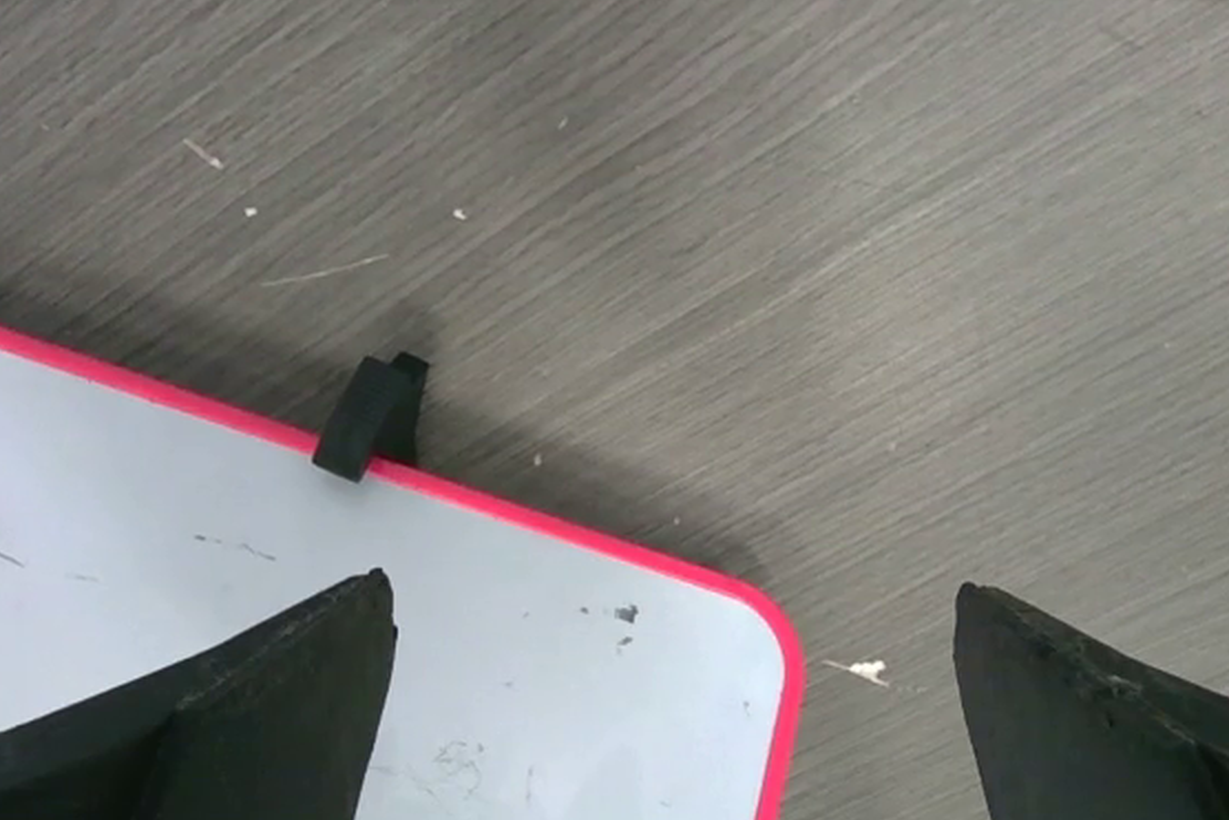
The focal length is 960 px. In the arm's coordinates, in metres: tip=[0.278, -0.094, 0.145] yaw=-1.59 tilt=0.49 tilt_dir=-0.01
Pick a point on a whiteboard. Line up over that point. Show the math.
Whiteboard: pixel (58, 520)
Where the gripper would land: (678, 373)
Offset right in the picture ≈ -0.153 m
Offset up in the picture ≈ -0.023 m
Picture right, in the arm's axes = (cos(yaw), sin(yaw)) = (cos(-1.59), sin(-1.59)) = (-0.019, -1.000)
Picture up, in the arm's axes = (-sin(yaw), cos(yaw)) = (1.000, -0.019)
Move = offset right × picture right + offset up × picture up = -0.153 × (-0.019, -1.000) + (-0.023) × (1.000, -0.019) = (-0.020, 0.153) m
Goal = tip + move = (0.278, -0.094) + (-0.020, 0.153) = (0.258, 0.059) m
Length of the move = √((-0.020)² + 0.153²) = 0.154 m
Lined up before the move (within 0.02 m)? 0.154 ≥ 0.02, so no
